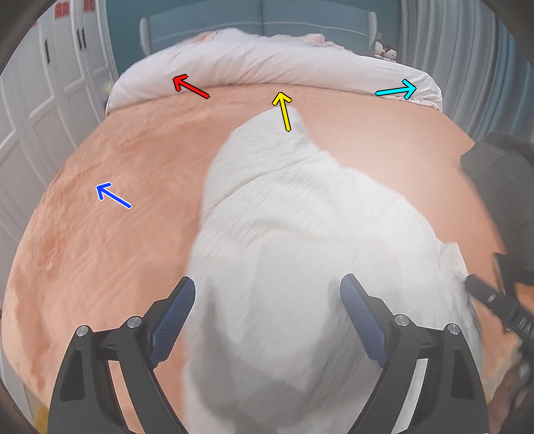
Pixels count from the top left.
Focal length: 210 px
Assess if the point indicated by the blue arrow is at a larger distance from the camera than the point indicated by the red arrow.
nope
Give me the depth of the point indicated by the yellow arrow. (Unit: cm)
59.6 centimetres
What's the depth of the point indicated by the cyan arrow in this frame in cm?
65.8 centimetres
